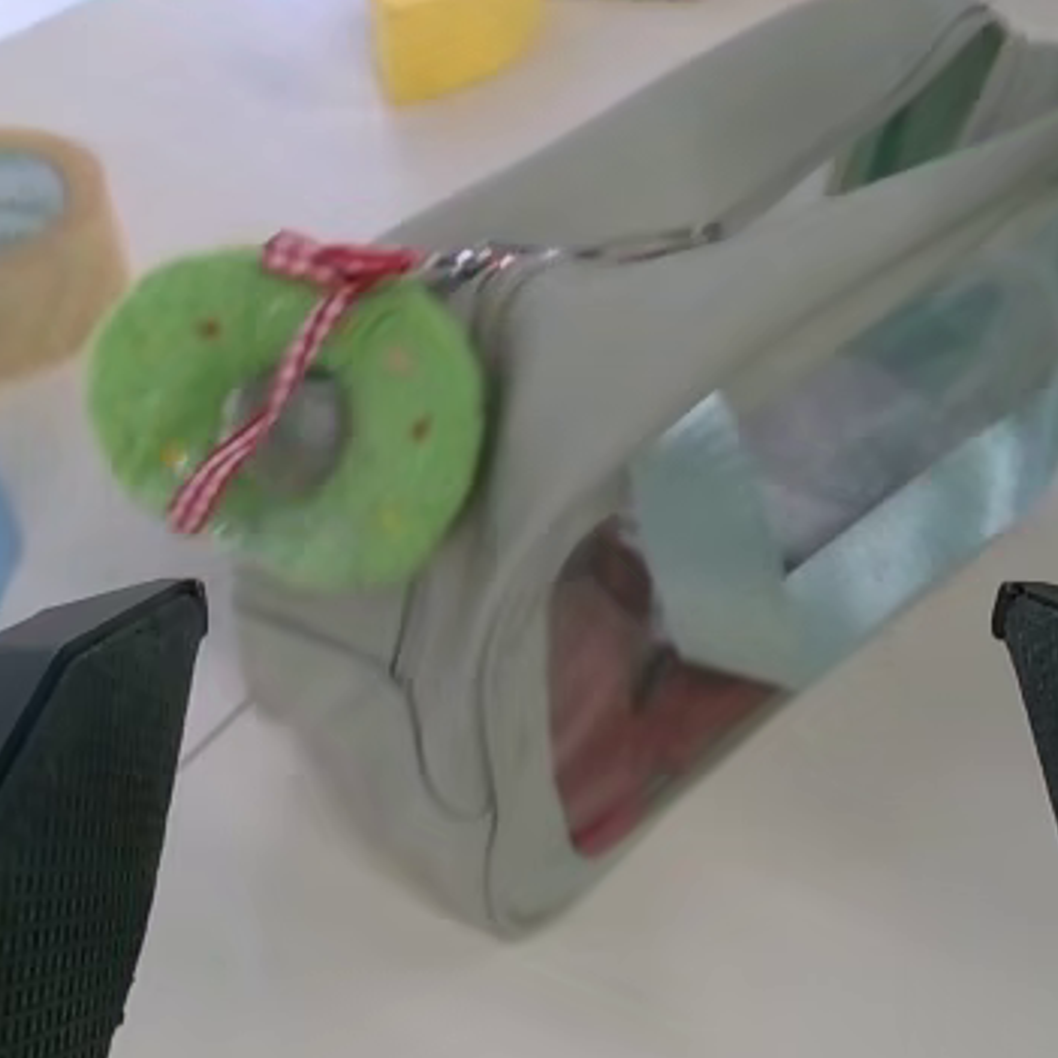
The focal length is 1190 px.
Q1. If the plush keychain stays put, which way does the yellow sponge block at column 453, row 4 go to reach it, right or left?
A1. Left.

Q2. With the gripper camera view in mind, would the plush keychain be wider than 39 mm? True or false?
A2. True.

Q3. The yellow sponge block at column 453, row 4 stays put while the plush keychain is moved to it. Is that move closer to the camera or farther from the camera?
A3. Farther.

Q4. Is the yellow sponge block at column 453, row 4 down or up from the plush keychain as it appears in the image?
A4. Up.

